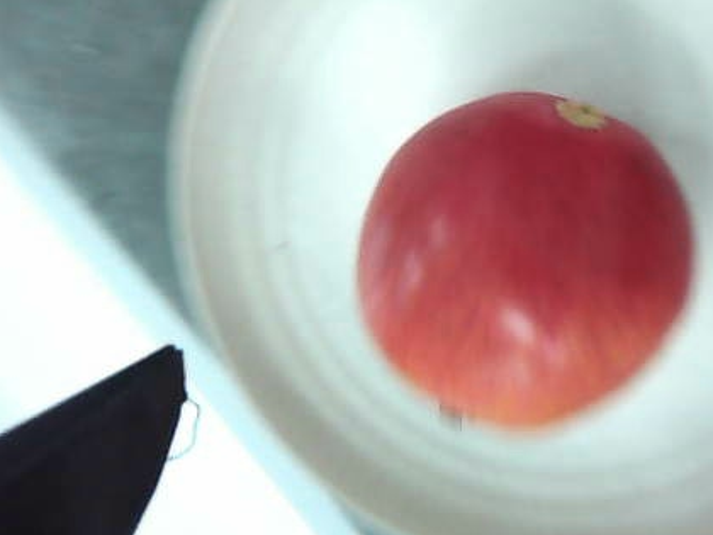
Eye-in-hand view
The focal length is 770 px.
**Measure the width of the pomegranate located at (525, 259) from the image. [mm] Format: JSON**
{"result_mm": 71}

